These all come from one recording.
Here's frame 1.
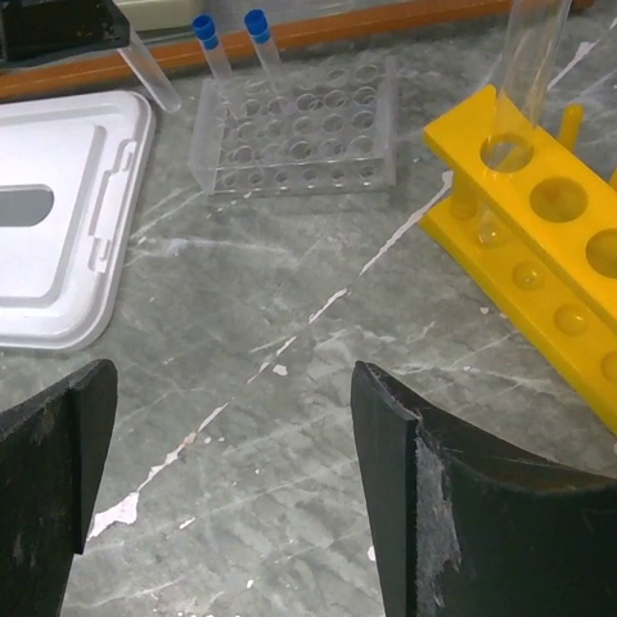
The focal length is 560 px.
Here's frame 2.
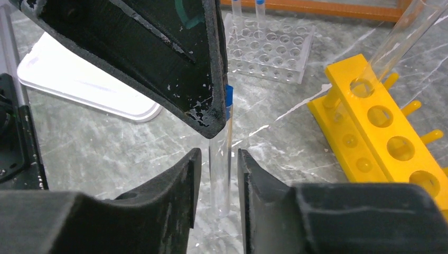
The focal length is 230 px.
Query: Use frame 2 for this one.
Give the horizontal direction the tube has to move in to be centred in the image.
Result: left
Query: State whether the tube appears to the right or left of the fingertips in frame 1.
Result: left
